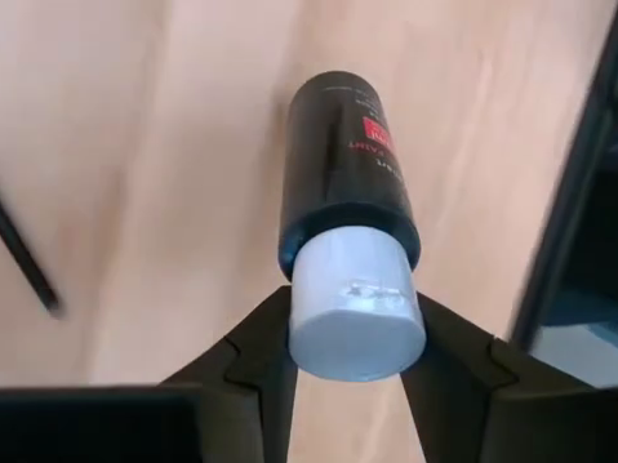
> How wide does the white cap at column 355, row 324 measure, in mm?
24
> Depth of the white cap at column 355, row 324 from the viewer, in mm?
76
